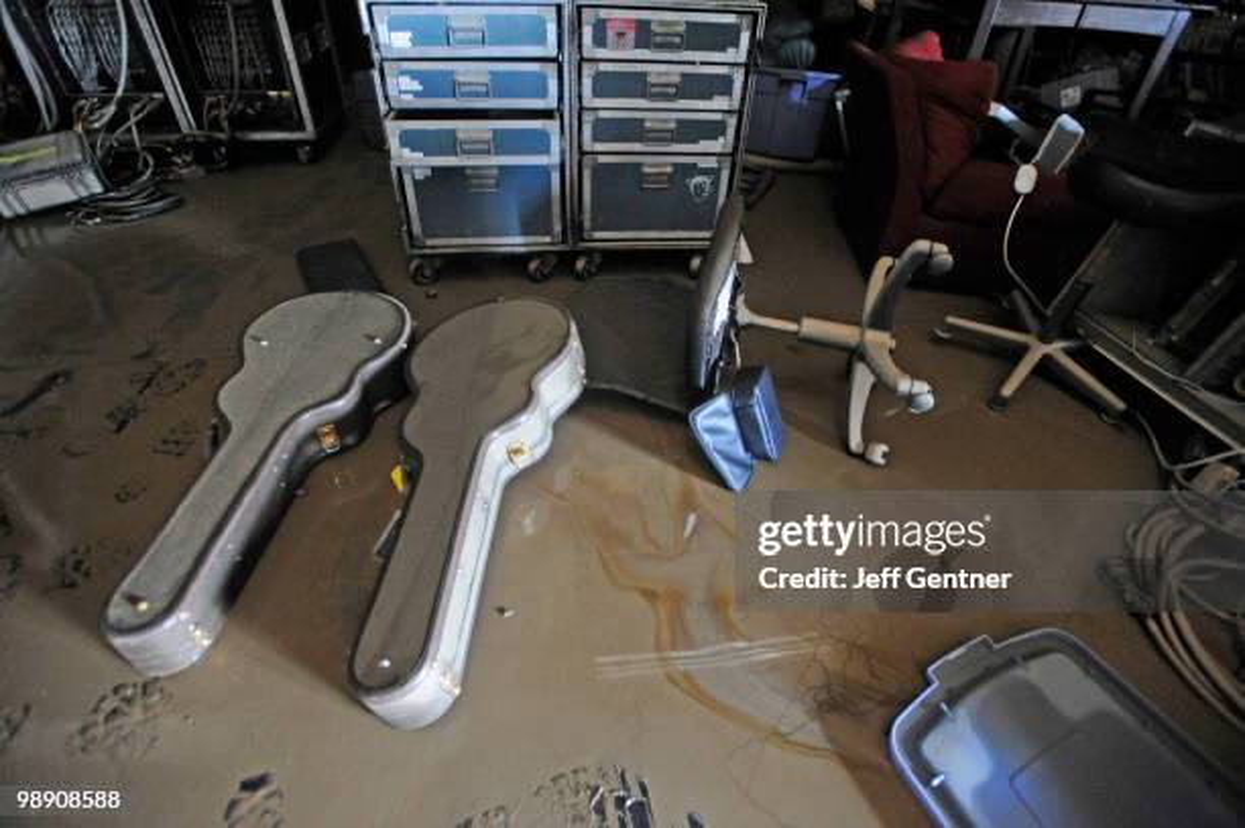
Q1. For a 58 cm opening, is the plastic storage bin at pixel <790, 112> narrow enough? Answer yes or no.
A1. Yes.

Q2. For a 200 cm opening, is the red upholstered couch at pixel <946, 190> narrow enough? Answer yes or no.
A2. Yes.

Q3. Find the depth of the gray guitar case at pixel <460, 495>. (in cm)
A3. 147.2 cm.

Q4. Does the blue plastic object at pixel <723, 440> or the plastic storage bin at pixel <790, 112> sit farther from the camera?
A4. The plastic storage bin.

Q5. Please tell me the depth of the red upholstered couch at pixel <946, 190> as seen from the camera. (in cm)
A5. 220.2 cm.

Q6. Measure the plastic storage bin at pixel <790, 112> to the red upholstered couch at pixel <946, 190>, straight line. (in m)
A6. 1.005 m.

